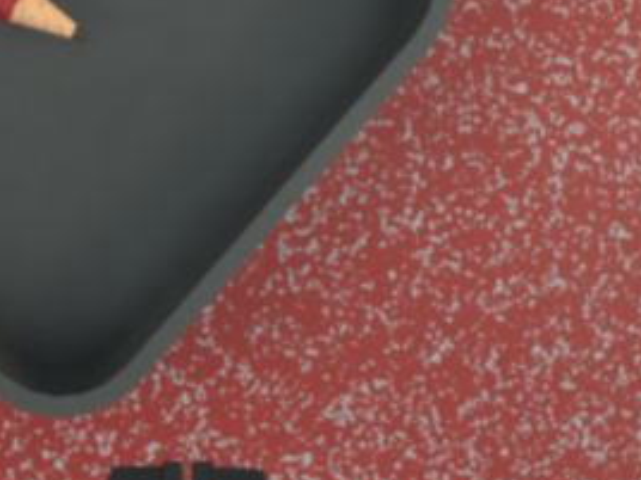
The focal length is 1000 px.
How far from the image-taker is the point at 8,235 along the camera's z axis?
20.0 centimetres

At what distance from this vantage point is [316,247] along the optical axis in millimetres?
220

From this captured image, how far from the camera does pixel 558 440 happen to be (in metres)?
0.24

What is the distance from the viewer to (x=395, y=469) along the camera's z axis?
0.769 feet

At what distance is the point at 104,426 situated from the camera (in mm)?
216
